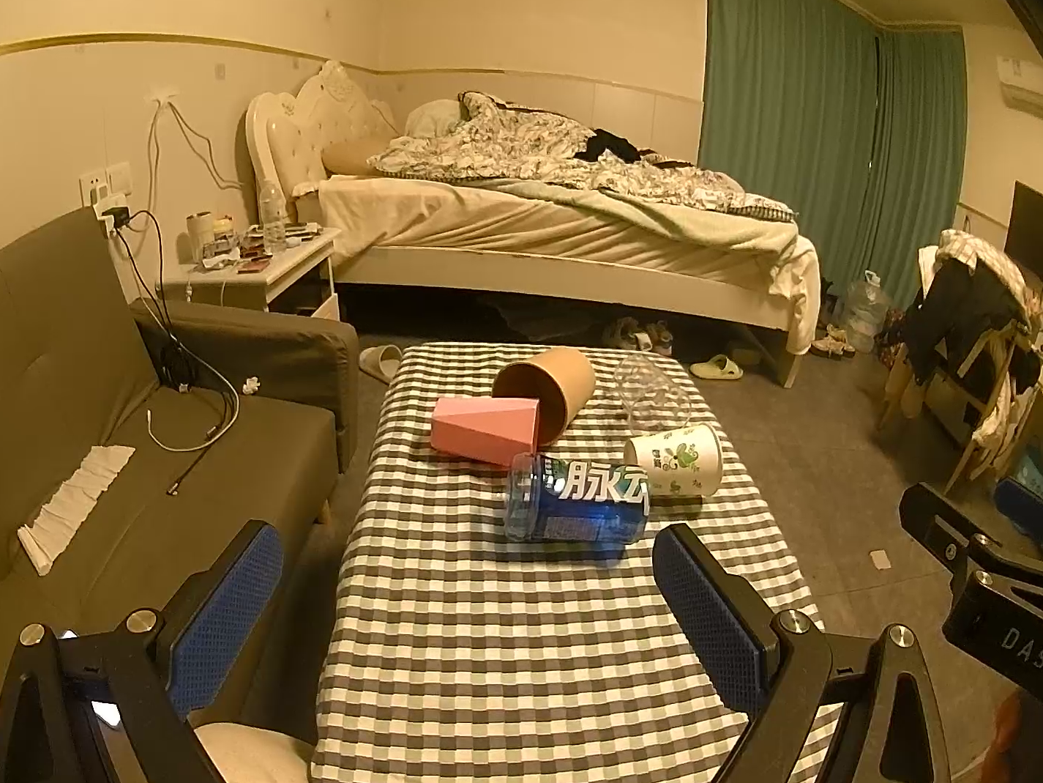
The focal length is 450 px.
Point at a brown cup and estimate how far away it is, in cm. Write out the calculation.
Position in the image: (558, 376)
Opposite edges: (524, 359), (574, 415)
Span in the image = √((574 - 524)² + (415 - 359)²) = 75 px
True span ≈ 7.2 cm
Depth = focal length · true span / span in the image = 450 · 7.2 / 75 = 43.2 cm
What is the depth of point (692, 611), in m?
0.086
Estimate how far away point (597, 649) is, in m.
0.277
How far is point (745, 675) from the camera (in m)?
0.060
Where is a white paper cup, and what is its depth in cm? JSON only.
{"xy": [680, 459], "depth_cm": 36.5}
